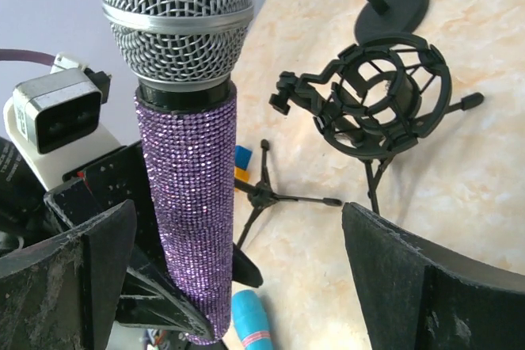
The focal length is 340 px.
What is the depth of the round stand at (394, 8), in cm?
48.0
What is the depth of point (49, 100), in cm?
18.1
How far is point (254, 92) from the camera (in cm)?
71.8
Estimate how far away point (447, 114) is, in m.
0.385
